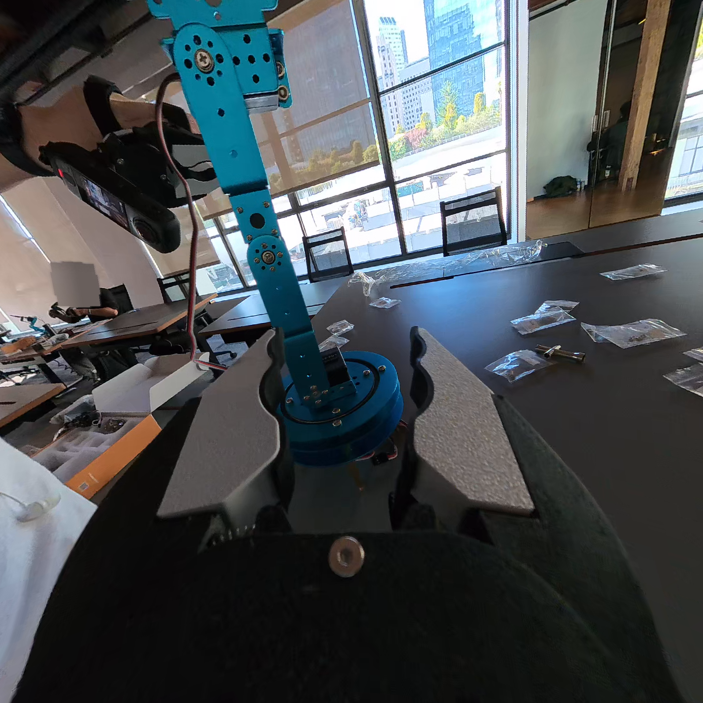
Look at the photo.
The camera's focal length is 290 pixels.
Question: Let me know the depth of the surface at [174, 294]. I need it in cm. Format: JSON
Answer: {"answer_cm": 323.2}

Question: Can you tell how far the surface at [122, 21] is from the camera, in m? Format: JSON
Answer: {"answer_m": 2.878}

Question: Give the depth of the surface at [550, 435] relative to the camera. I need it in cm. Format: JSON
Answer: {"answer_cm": 24.5}

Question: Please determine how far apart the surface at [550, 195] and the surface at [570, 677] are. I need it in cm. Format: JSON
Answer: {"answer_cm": 374.5}

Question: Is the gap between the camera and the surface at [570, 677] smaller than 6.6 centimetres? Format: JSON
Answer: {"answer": true}

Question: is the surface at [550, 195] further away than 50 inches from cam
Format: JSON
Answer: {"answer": true}

